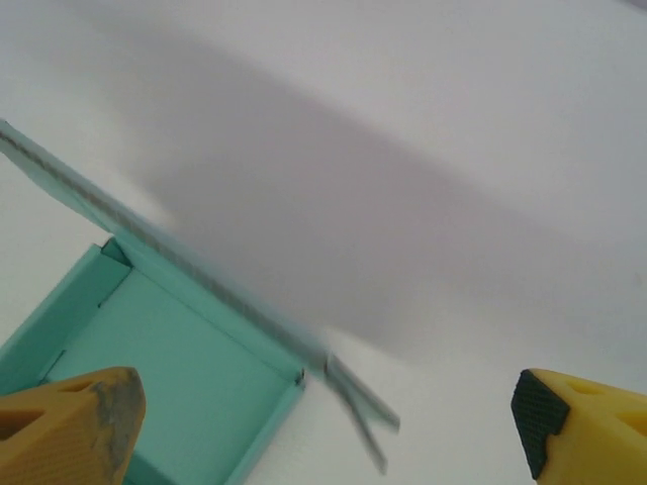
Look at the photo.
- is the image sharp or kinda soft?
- It's a bit soft and blurry overall.
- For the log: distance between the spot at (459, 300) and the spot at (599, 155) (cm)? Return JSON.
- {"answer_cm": 16.3}
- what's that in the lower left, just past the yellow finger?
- an open teal cardboard box
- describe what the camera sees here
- A teal box with its lid up sits open and empty-looking on a white surface, with two yellow gripper fingers at the bottom corners.
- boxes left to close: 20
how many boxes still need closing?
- There are 20 boxes left to close.
